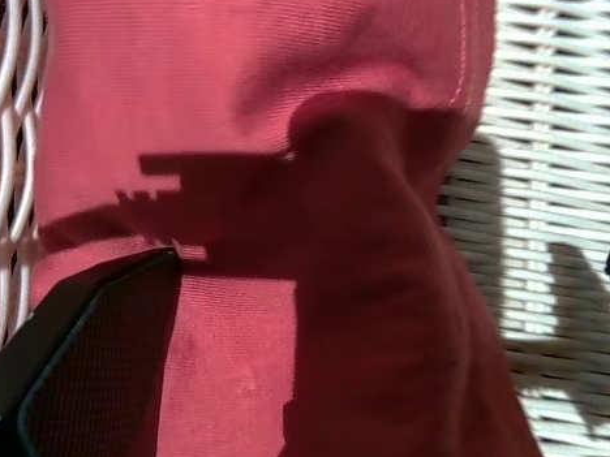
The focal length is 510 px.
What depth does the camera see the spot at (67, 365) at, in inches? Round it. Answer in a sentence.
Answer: Seen from the camera, the spot at (67, 365) lies at a depth of 3 inches.
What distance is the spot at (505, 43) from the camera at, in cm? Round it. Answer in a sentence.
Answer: Measured from the camera, the spot at (505, 43) is 13 centimetres away.
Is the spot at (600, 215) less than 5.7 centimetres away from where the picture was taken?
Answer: no
